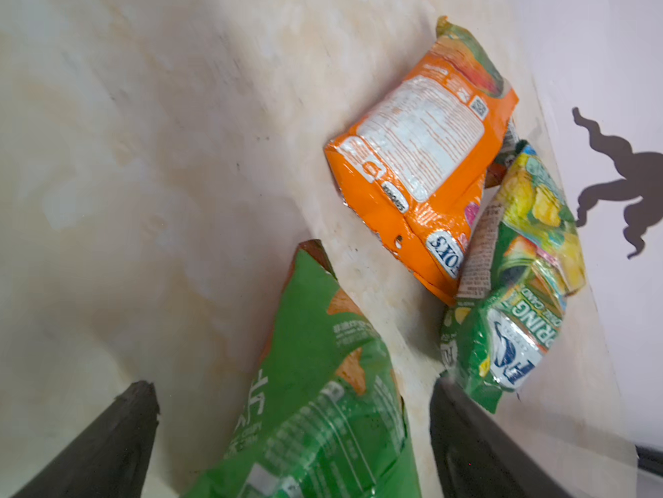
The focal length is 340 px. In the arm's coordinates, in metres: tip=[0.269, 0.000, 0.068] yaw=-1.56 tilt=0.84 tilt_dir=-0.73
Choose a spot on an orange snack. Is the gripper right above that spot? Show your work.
Orange snack: pixel (409, 160)
Spot straight below the gripper: (203, 356)
Error right in the image ~ 0.111 m
Error up in the image ~ 0.089 m
Image right, in the arm's axes = (cos(yaw), sin(yaw)) = (cos(-1.56), sin(-1.56)) = (0.011, -1.000)
Image up, in the arm's axes = (-sin(yaw), cos(yaw)) = (1.000, 0.011)
Move = error right * image right + error up * image up = 0.111 * (0.011, -1.000) + 0.089 * (1.000, 0.011) = (0.090, -0.110) m
Target = tip + move = (0.269, 0.000) + (0.090, -0.110) = (0.359, -0.110) m
Length of the move = sqrt(0.090**2 + (-0.110)**2) = 0.142 m
Lined up (within 0.02 m)? 0.142 >= 0.02, so no
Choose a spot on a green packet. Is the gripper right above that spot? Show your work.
Green packet: pixel (522, 271)
Spot straight below the gripper: (203, 356)
Error right in the image ~ 0.169 m
Error up in the image ~ 0.028 m
Image right, in the arm's axes = (cos(yaw), sin(yaw)) = (cos(-1.56), sin(-1.56)) = (0.011, -1.000)
Image up, in the arm's axes = (-sin(yaw), cos(yaw)) = (1.000, 0.011)
Move = error right * image right + error up * image up = 0.169 * (0.011, -1.000) + 0.028 * (1.000, 0.011) = (0.030, -0.169) m
Target = tip + move = (0.269, 0.000) + (0.030, -0.169) = (0.299, -0.169) m
Length of the move = sqrt(0.030**2 + (-0.169)**2) = 0.172 m
Lined up (within 0.02 m)? 0.172 >= 0.02, so no
